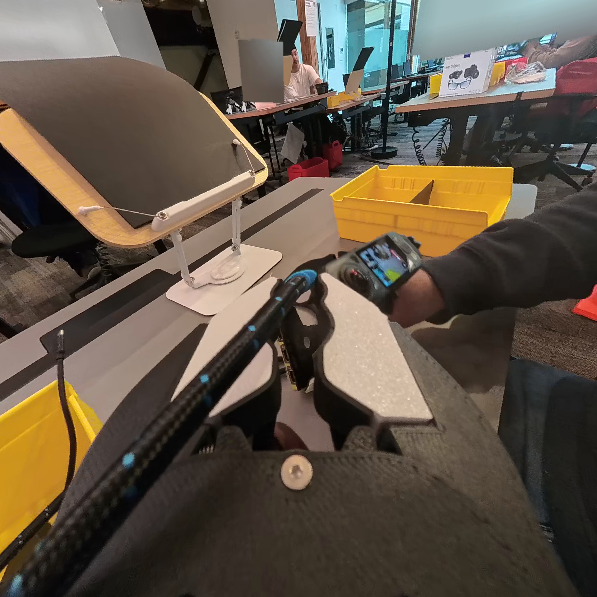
point (61,267) z-depth:
8.0 feet
point (112,12) depth value:
15.3 feet
depth of point (108,278):
5.6 feet
greater camera distance (point (73,19), point (55,263)):
Point (73,19)
point (55,263) / point (73,19) distance:
10.3 feet
distance camera to point (11,461):
0.8 feet
distance from point (61,267) to point (295,150):
10.2 feet
viewer distance to point (295,150):
11.7 feet
